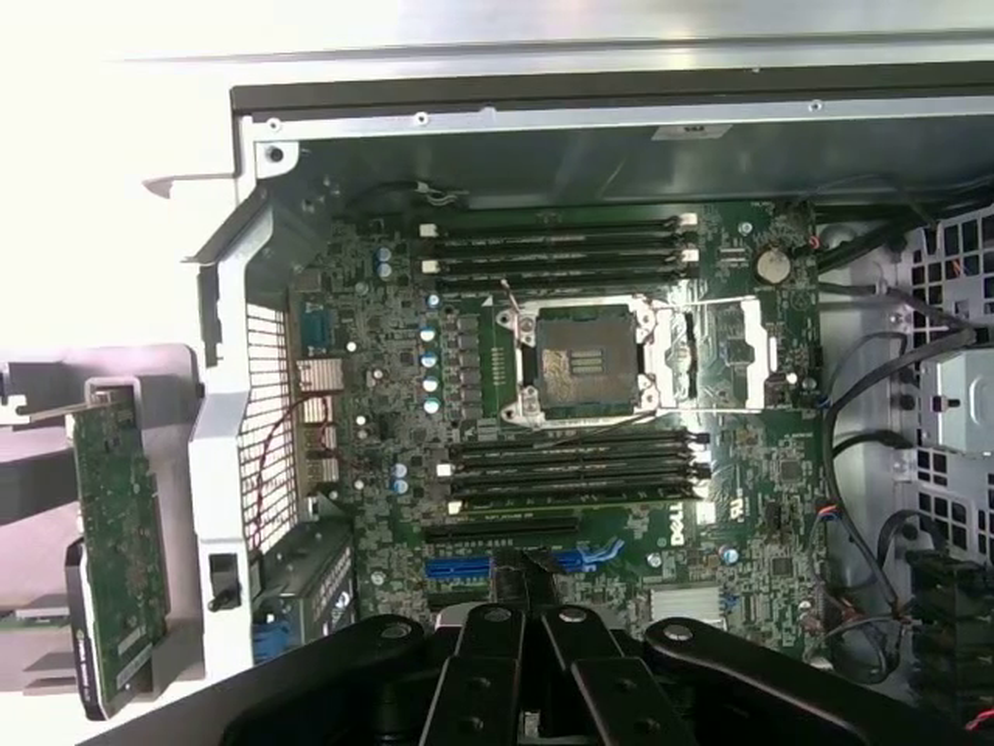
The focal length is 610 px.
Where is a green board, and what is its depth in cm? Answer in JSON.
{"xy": [754, 508], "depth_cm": 36.5}
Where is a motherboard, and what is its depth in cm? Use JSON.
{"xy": [584, 384], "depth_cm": 35.8}
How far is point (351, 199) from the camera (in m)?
0.30
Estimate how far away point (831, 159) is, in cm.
28.1
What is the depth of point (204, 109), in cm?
20.2
